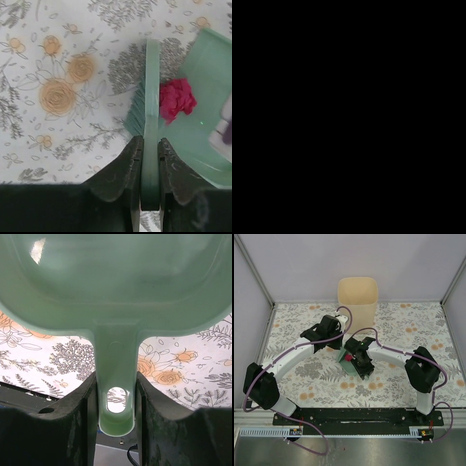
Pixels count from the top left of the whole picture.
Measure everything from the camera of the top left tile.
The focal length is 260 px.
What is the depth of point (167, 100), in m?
0.27
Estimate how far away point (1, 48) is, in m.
0.27
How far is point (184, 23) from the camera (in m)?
0.28
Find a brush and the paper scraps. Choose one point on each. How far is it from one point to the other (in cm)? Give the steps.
Brush: pixel (151, 80), depth: about 16.2 cm
Paper scraps: pixel (177, 99), depth: about 27.1 cm
Offset across the image: about 2.7 cm
Depth offset = 27.1 - 16.2 = 10.9 cm
Straight-line distance = sqrt(offset across the image^2 + depth offset^2) = sqrt(2.7^2 + 10.9^2) = 11.2 cm
